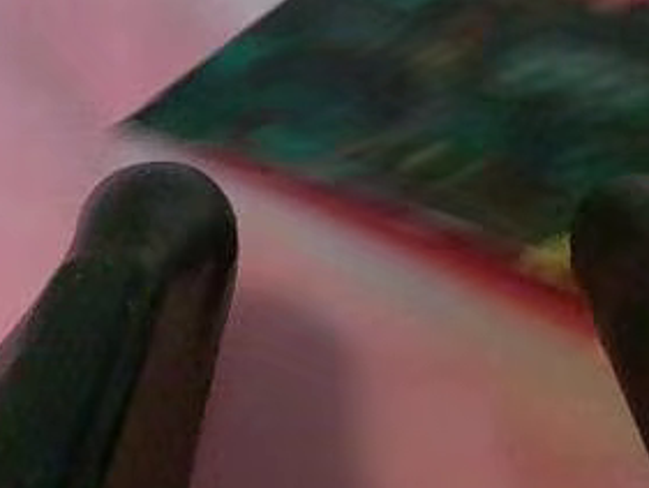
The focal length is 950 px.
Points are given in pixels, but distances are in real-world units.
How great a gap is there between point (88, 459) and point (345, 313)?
0.06 metres

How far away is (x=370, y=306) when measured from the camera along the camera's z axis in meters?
0.12

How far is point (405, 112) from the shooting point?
0.16 meters

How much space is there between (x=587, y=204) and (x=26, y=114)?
0.295 feet

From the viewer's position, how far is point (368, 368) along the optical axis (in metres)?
0.11

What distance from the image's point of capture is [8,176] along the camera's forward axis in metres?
0.14

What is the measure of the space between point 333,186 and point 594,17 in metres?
0.07

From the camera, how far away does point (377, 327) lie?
0.386 ft

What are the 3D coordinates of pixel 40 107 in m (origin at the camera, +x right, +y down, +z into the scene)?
(-0.046, -0.022, 0.152)

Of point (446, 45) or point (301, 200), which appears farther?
point (446, 45)

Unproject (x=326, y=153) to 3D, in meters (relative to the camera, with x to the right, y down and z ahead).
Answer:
(0.000, -0.014, 0.147)

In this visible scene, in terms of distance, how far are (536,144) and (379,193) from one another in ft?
0.09

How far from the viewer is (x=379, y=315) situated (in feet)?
0.39

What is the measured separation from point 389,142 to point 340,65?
1.00 inches

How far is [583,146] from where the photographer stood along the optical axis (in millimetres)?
149

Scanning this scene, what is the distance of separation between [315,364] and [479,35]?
0.09m

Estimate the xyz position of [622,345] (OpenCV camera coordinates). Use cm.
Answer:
(3.1, 1.0, 9.8)

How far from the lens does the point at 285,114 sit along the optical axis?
15.6 cm

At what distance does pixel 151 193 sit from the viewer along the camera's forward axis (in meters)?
0.10
